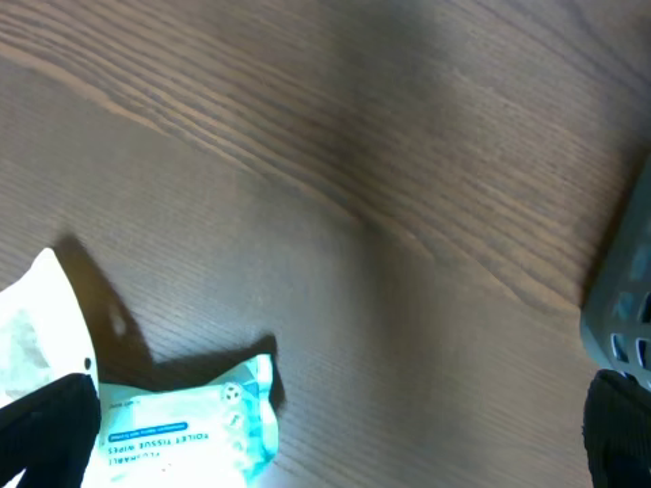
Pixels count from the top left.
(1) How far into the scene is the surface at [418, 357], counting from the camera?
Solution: About 32.8 cm.
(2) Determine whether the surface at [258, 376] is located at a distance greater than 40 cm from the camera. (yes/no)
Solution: No
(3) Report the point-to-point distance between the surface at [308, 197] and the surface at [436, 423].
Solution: About 19.1 cm apart.
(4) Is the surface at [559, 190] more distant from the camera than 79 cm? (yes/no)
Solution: No
